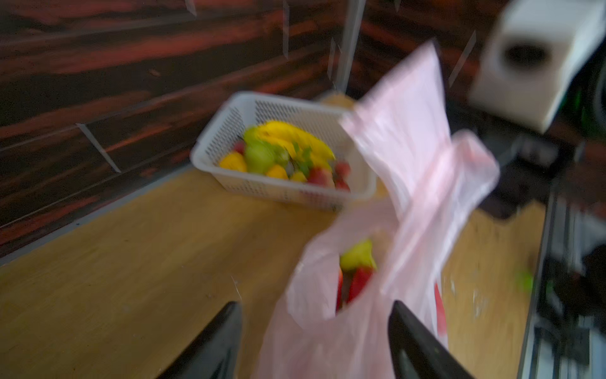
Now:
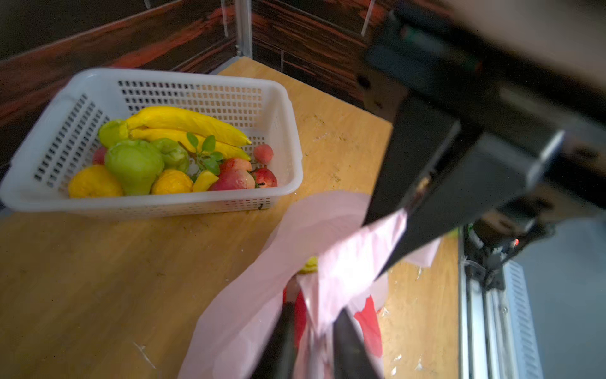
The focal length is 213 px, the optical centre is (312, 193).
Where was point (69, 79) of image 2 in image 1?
[229, 96]
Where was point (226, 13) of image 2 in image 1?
[332, 61]
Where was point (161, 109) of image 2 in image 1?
[279, 124]
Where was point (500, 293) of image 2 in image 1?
[580, 367]
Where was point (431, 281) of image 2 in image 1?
[489, 325]
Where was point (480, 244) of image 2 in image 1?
[560, 308]
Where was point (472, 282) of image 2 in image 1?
[543, 344]
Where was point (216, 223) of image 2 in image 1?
[297, 213]
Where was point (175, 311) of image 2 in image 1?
[260, 265]
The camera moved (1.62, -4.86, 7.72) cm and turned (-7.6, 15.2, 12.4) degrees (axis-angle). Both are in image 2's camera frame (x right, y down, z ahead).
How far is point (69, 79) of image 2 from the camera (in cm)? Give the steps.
In image 1: (229, 96)
Lens distortion: small, but non-square pixels can throw off triangulation
Depth ≈ 33.6 cm
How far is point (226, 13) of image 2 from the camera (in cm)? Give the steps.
In image 1: (332, 61)
Lens distortion: small, but non-square pixels can throw off triangulation
Depth ≈ 58.4 cm
